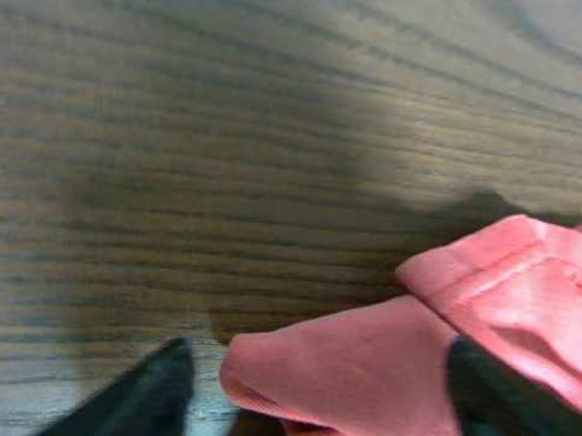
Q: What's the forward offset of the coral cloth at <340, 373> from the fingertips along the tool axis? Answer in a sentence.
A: The approach depth from the fingertips to the coral cloth at <340, 373> is about 6 mm.
